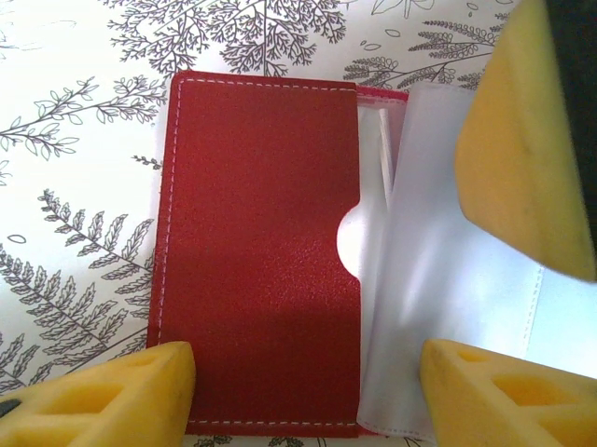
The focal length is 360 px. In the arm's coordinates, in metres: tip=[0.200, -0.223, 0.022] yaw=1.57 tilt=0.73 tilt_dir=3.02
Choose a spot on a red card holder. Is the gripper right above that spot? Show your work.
Red card holder: pixel (262, 252)
Going straight down, the gripper lands at: (306, 355)
Offset right in the picture ≈ -0.012 m
Offset up in the picture ≈ 0.028 m
Picture right, in the arm's axes = (cos(yaw), sin(yaw)) = (cos(1.57), sin(1.57)) = (0.001, 1.000)
Picture up, in the arm's axes = (-sin(yaw), cos(yaw)) = (-1.000, 0.001)
Move = offset right × picture right + offset up × picture up = -0.012 × (0.001, 1.000) + 0.028 × (-1.000, 0.001) = (-0.028, -0.012) m
Target = tip + move = (0.200, -0.223) + (-0.028, -0.012) = (0.172, -0.235) m
Distance to move = √((-0.028)² + (-0.012)²) = 0.030 m
Lined up (within 0.02 m)? 0.030 ≥ 0.02, so no
